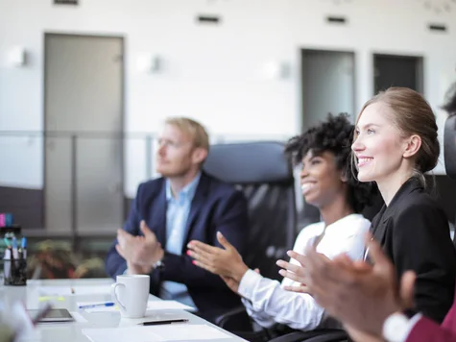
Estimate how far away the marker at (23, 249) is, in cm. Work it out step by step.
Edge pixels: (23, 236), (23, 259)
True span parallel to the image plane: about 7.6 cm
Apparent span = 259 - 236 = 23 px
Focal length: about 700 px
Depth = focal length * true span / apparent span = 700 * 7.6 / 23 = 231.3 cm
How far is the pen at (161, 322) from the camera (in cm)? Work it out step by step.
Edge pixels: (141, 324), (188, 320)
True span parallel to the image plane: about 10.7 cm
Apparent span = sqrt((188 - 141)^2 + (324 - 320)^2) = 47 px
Depth = focal length * true span / apparent span = 700 * 10.7 / 47 = 159.4 cm
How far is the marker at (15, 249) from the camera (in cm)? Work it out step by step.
Edge pixels: (14, 237), (15, 259)
True span parallel to the image plane: about 7.4 cm
Apparent span = sqrt((15 - 14)^2 + (259 - 237)^2) = 22 px
Depth = focal length * true span / apparent span = 700 * 7.4 / 22 = 235.5 cm
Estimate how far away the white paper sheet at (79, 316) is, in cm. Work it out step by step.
Edge pixels: (70, 311), (87, 322)
True span parallel to the image plane: about 4.9 cm
Apparent span = sqrt((87 - 70)^2 + (322 - 311)^2) = 20 px
Depth = focal length * true span / apparent span = 700 * 4.9 / 20 = 171.5 cm
